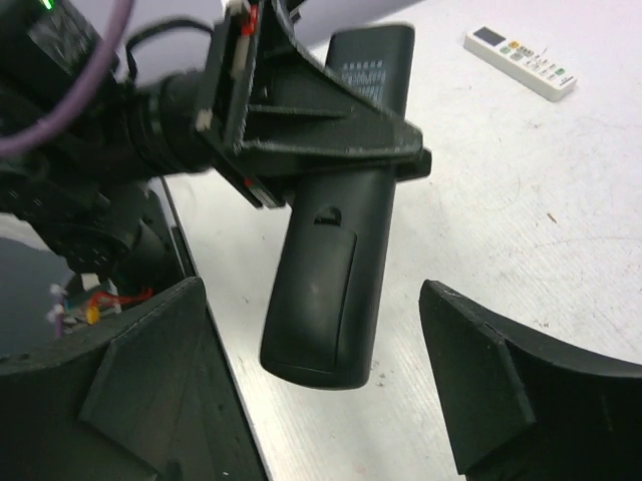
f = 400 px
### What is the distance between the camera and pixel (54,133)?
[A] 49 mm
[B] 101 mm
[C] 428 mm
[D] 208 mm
[D]

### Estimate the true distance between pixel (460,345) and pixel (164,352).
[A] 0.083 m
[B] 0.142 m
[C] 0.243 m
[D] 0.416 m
[A]

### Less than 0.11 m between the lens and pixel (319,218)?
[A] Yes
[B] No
[B]

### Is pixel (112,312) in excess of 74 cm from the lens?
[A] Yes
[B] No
[B]

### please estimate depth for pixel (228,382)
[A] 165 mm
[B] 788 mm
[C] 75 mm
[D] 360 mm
[D]

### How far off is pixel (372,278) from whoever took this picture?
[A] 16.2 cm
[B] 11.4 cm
[A]

